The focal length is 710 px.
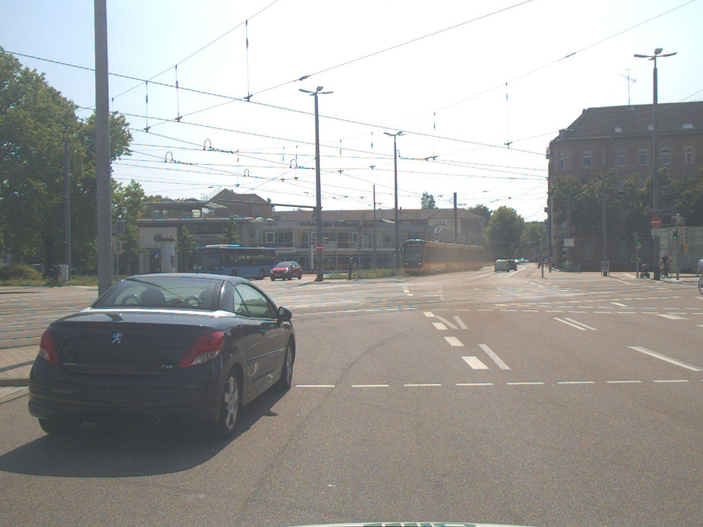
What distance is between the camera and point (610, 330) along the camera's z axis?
16.2 metres

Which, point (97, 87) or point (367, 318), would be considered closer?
point (97, 87)

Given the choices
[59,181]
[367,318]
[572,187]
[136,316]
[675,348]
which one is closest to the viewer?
[136,316]

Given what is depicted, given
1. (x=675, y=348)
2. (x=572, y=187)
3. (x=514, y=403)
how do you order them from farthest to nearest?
1. (x=572, y=187)
2. (x=675, y=348)
3. (x=514, y=403)

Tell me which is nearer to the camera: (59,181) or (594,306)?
(594,306)

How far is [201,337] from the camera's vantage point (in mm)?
5690

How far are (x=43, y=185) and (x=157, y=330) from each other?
202ft

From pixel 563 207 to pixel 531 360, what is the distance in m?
70.8

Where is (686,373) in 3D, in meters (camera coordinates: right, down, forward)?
(4.87, 1.52, 10.13)

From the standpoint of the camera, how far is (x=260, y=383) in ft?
23.5

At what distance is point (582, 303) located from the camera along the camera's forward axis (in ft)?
79.2

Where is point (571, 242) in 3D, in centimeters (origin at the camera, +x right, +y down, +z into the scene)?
(2285, -209, 7262)

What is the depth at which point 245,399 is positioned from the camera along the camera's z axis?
6880 millimetres

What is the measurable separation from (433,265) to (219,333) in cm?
6766

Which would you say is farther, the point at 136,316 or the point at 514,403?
the point at 514,403

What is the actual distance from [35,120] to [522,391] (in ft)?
223

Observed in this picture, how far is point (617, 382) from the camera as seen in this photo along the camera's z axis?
9.44 metres

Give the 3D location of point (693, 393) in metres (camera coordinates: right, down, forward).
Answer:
(4.22, 1.53, 8.58)

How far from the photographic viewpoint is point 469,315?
1982cm

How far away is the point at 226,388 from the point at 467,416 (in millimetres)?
2519

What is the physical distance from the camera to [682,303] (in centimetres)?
2435

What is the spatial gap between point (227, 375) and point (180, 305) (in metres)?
0.79

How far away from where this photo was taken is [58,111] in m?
69.8
